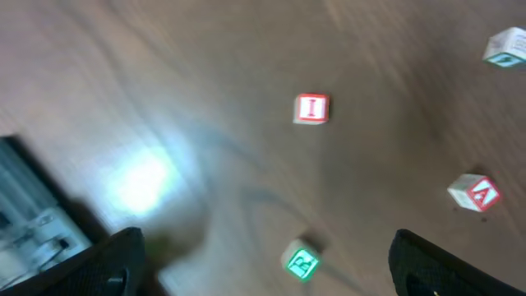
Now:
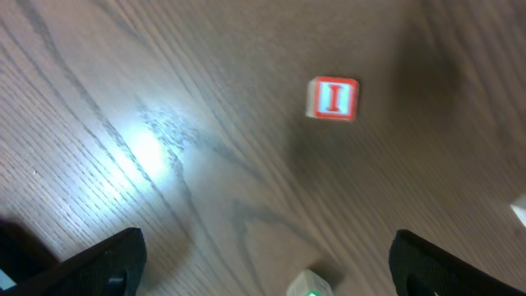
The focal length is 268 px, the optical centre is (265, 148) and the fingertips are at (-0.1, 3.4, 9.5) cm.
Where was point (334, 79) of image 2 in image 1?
[311, 95]
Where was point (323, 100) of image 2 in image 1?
[304, 110]
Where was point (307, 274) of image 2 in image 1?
[298, 241]
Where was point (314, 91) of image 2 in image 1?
[298, 104]
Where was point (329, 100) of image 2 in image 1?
[308, 109]
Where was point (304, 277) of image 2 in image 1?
[295, 243]
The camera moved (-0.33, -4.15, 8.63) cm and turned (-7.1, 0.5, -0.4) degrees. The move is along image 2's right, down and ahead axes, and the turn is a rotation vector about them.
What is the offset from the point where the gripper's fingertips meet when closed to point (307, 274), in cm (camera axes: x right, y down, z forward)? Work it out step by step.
Match in image 1: (298, 241)
Lens distortion: small
With the camera's turn undone = (298, 241) rotated by (7.1, -0.5, 0.4) degrees = (294, 205)
Disparity in y = 205 - 274 = -69 px
Pixels from centre = 205 - 148 = 57 px
Depth = (focal length · move down - pixels from centre · move ahead) / disparity = (268 · (-4.15) - 57 · 8.63) / (-69) = (-1112.2 - 491.91) / (-69) = -1604.11 / (-69) = 23.2 cm
Right of the camera = (x - centre x) · depth / focal length = (307 - 265) · 23.2 / 268 = 3.6 cm
Down from the camera = (y - centre y) · depth / focal length = (274 - 148) · 23.2 / 268 = 10.9 cm
Offset = (right, down, depth) - fingertips = (3.6, 10.9, 23.2) - (-0.1, 3.4, 9.5) = (3.7, 7.5, 13.7) cm
Would closing now pinch that exact spot? no
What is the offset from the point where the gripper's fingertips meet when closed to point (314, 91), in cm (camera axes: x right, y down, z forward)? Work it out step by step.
Match in image 1: (298, 104)
Lens distortion: small
With the camera's turn undone = (298, 104) rotated by (7.1, -0.5, 0.4) degrees = (297, 69)
Disparity in y = 69 - 91 = -22 px
Pixels from centre = 69 - 148 = -79 px
Depth = (focal length · move down - pixels from centre · move ahead) / disparity = (268 · (-4.15) - (-79) · 8.63) / (-22) = (-1112.2 - (-681.77)) / (-22) = -430.43 / (-22) = 19.6 cm
Right of the camera = (x - centre x) · depth / focal length = (314 - 265) · 19.6 / 268 = 3.6 cm
Down from the camera = (y - centre y) · depth / focal length = (91 - 148) · 19.6 / 268 = -4.2 cm
Offset = (right, down, depth) - fingertips = (3.6, -4.2, 19.6) - (-0.1, 3.4, 9.5) = (3.7, -7.6, 10.1) cm
Would closing now pinch that exact spot? no
